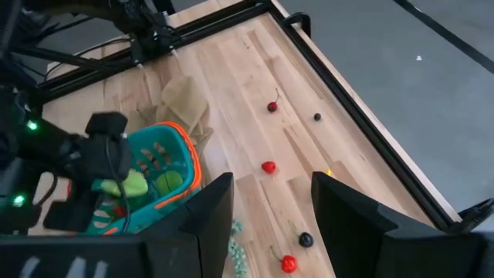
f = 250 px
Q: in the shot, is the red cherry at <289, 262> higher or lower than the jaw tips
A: lower
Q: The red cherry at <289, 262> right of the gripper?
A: yes
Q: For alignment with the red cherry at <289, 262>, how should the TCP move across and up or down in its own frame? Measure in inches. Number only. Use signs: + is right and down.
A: [1.9, 10.5]
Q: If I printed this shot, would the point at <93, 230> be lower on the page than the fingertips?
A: yes
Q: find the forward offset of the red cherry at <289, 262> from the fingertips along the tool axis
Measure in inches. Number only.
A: 8.2
